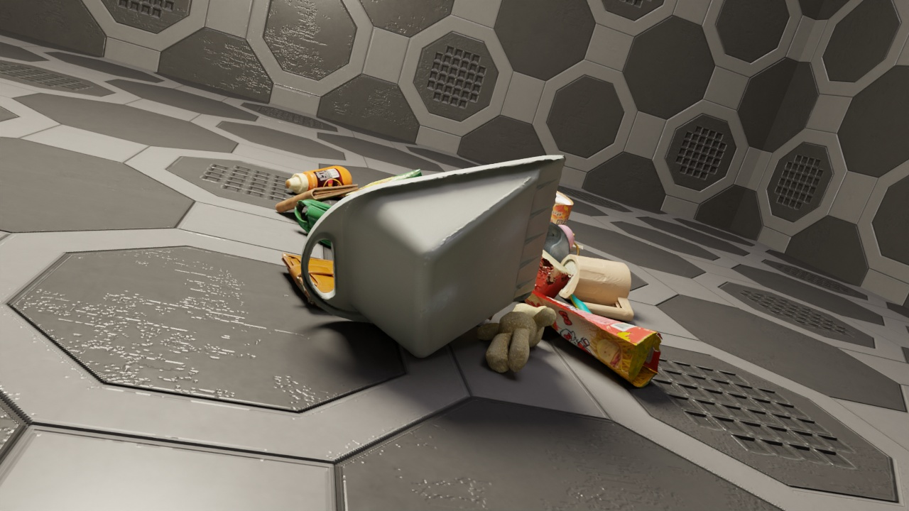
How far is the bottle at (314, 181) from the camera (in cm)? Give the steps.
Endpoints: (284, 185), (350, 173)
Physical span: about 13.8 cm
Span in pixels = sqrt((350 - 284)^2 + (185 - 173)^2) = 67 px
Focal length: about 650 px
Depth = focal length * physical span / span in pixels = 650 * 13.8 / 67 = 133.9 cm
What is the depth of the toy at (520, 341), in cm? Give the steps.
Endpoints: (481, 325), (551, 325)
Physical span: about 8.6 cm
Span in pixels = 551 - 481 = 70 px
Depth = focal length * physical span / span in pixels = 650 * 8.6 / 70 = 79.9 cm
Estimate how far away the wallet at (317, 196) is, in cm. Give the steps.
Endpoints: (275, 207), (356, 184)
Physical span: about 14.9 cm
Span in pixels = sqrt((356 - 275)^2 + (207 - 184)^2) = 84 px
Depth = focal length * physical span / span in pixels = 650 * 14.9 / 84 = 115.3 cm
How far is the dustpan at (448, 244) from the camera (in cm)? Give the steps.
Endpoints: (301, 279), (547, 233)
Physical span: about 28.1 cm
Span in pixels = sqrt((547 - 301)^2 + (279 - 233)^2) = 250 px
Depth = focal length * physical span / span in pixels = 650 * 28.1 / 250 = 73.1 cm
